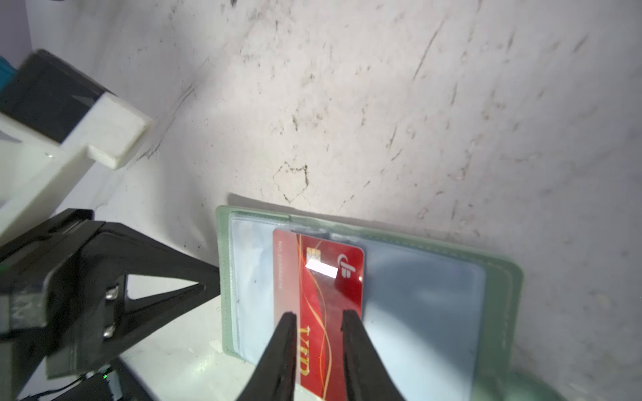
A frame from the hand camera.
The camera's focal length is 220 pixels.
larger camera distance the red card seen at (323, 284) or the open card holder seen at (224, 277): The open card holder.
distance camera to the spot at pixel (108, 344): 12 cm.
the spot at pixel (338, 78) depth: 11 cm.
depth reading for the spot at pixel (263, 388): 6 cm.
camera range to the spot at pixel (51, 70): 10 cm.
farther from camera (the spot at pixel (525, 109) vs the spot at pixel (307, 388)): The spot at pixel (307, 388).
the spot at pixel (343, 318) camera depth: 9 cm.
